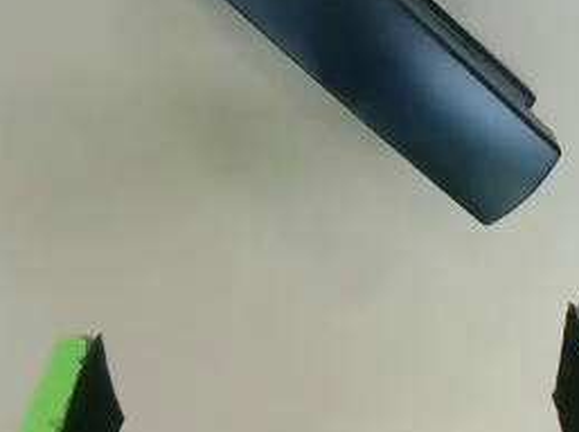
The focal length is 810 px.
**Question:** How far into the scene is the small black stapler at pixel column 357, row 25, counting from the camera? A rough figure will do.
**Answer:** Around 18 centimeters.

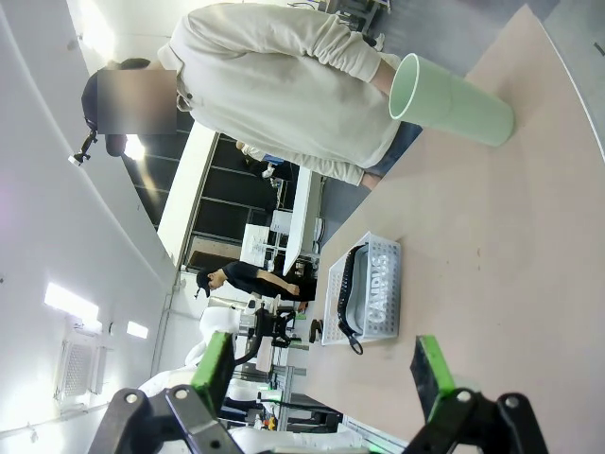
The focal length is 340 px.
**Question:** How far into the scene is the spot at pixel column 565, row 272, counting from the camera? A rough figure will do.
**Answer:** Around 25 centimeters.

